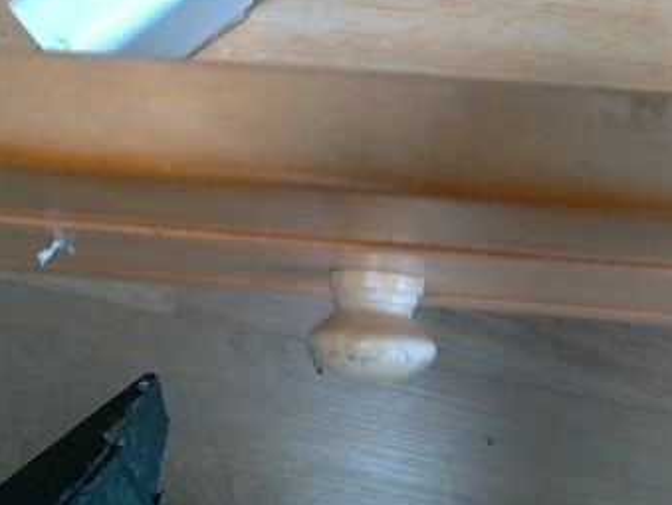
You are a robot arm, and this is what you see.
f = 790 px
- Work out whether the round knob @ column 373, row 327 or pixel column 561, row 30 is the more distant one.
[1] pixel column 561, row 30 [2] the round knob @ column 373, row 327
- 1
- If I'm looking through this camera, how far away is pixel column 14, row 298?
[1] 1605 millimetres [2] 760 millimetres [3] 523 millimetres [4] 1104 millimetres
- 3
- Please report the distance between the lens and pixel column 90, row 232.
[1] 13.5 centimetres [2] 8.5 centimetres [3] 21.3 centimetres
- 1
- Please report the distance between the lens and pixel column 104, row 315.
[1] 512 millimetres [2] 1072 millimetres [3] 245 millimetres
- 1
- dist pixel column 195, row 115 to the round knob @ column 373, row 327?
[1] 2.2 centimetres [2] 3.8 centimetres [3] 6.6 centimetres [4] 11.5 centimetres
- 3
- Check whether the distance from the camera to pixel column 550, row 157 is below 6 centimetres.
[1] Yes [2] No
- 2
